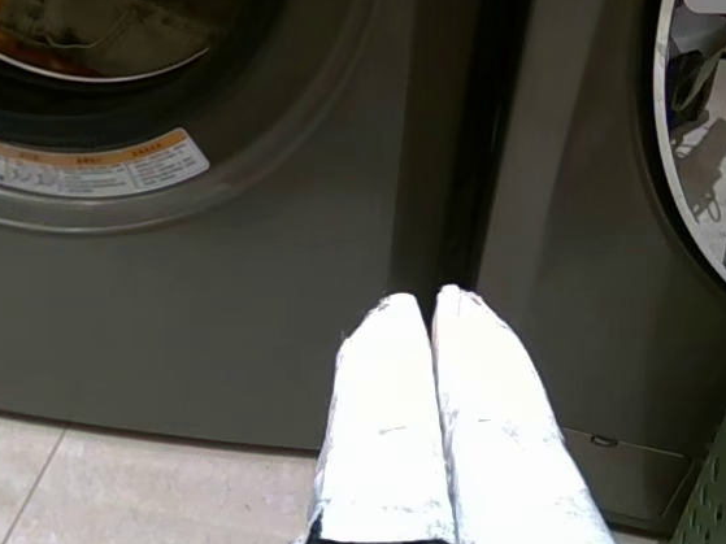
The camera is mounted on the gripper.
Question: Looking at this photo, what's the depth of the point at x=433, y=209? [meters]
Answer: about 0.694 meters

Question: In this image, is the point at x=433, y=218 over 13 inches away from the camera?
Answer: yes

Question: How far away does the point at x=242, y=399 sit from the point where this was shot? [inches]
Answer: about 32.9 inches

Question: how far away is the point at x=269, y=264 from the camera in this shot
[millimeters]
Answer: about 720 millimeters

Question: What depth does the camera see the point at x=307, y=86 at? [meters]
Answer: about 0.627 meters

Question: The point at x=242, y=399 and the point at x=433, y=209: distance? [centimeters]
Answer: about 28.8 centimeters

